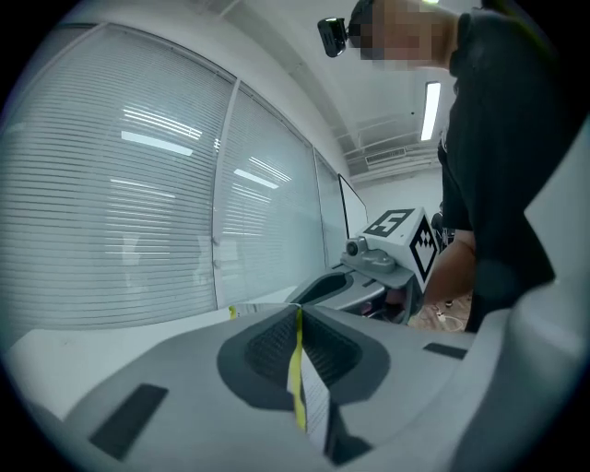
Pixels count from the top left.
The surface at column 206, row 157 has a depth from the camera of 51.2 centimeters.
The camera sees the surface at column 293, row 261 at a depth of 95.0 centimeters.
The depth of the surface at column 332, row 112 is 207.1 centimeters.
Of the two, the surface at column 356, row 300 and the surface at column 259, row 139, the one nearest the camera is the surface at column 356, row 300.
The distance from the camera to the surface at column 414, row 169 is 270.7 centimeters.
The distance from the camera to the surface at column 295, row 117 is 130.2 centimeters.
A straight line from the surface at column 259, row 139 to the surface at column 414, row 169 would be 393.6 centimeters long.
